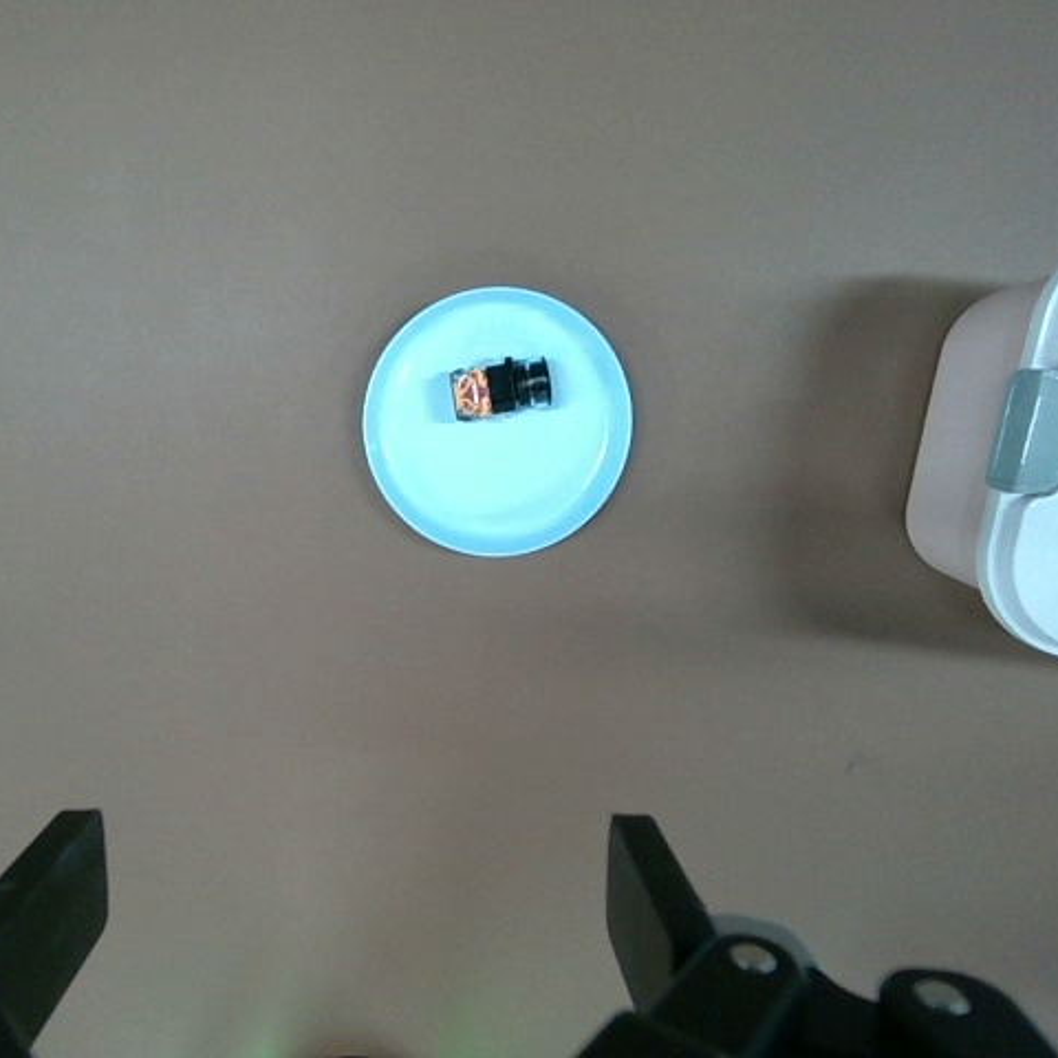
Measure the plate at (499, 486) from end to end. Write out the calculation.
True size ≈ 18.5 cm
Edges: (498, 287), (498, 556)
Size in the image = 556 - 287 = 269 px
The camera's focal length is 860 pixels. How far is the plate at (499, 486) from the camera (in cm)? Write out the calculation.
Distance from the camera = focal length × true size / size in the image = 860 × 18.5 / 269 = 59.1 cm
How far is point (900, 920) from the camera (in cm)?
65.8
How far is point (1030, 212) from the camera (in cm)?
56.8
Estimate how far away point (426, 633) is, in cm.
63.5
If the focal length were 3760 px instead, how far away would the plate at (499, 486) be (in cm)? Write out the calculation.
Distance from the camera = focal length × true size / size in the image = 3760 × 18.5 / 269 = 258.6 cm
